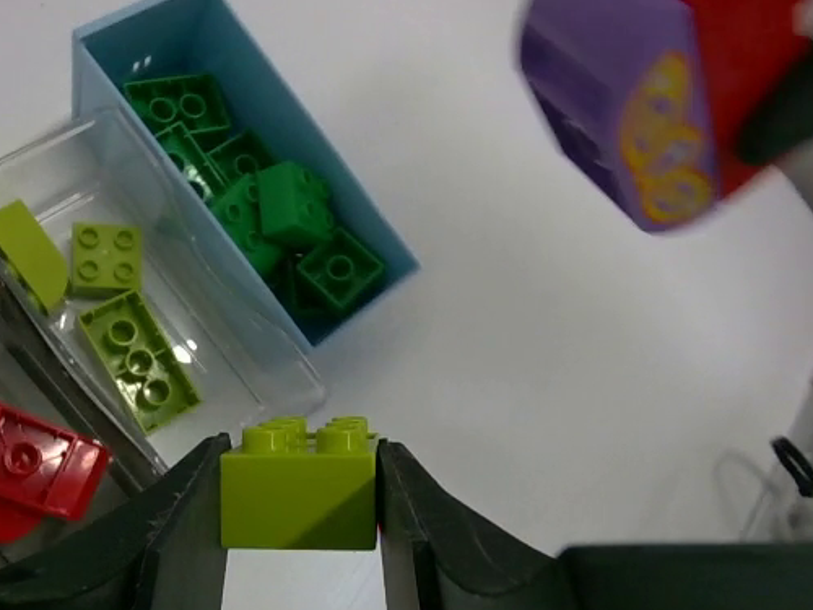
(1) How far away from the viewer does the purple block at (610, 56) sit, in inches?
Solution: 4.4 inches
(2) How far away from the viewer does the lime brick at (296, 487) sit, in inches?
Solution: 5.0 inches
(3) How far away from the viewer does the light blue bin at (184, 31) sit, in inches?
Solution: 12.1 inches
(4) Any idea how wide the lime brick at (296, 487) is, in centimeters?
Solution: 3.0 centimeters
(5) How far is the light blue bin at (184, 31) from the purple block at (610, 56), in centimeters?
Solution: 25.7 centimeters
